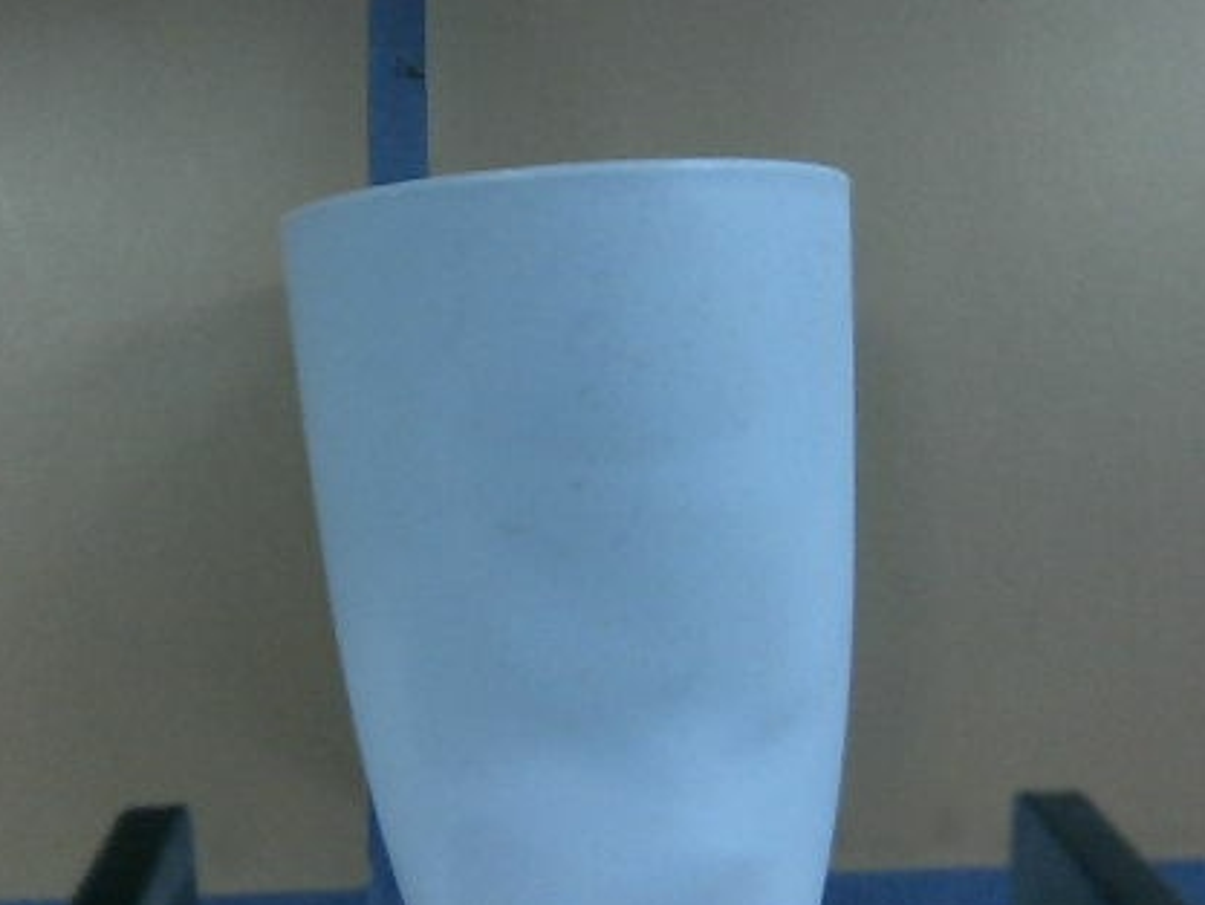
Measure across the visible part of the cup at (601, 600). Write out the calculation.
True size ≈ 6.9 cm
Edge pixels: (332, 610), (852, 592)
Apparent size = √((852 − 332)² + (610 − 592)²) = 520 px
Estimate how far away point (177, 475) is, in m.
0.22
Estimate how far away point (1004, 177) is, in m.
0.24
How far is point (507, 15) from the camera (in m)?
0.23
